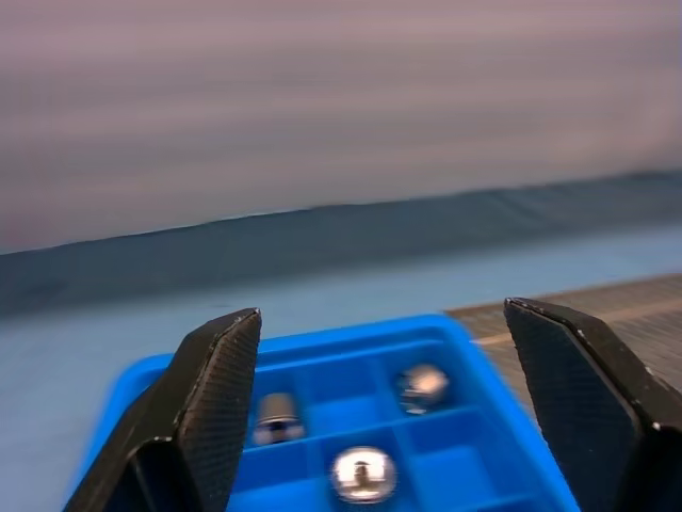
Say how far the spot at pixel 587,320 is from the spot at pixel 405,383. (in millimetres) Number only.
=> 235
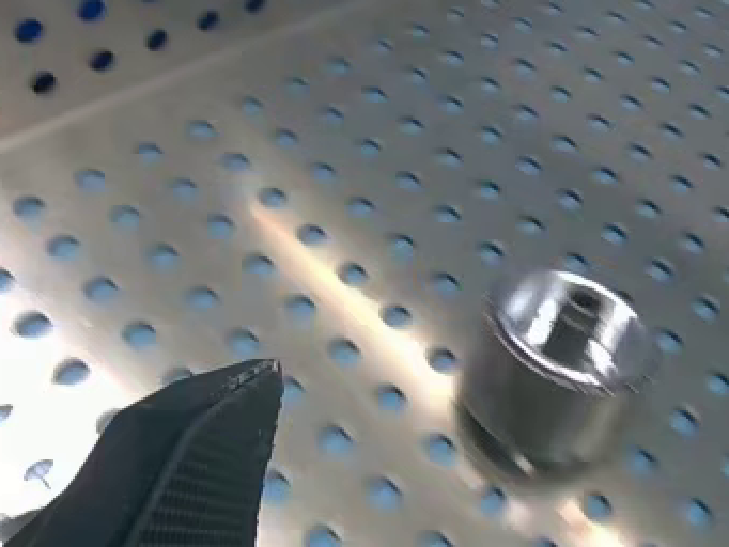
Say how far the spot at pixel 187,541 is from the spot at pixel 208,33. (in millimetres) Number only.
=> 194
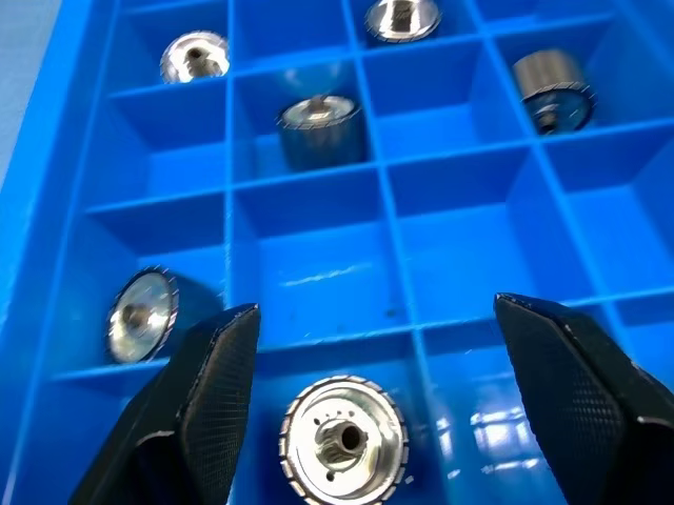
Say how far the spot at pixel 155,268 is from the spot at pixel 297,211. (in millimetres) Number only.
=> 53
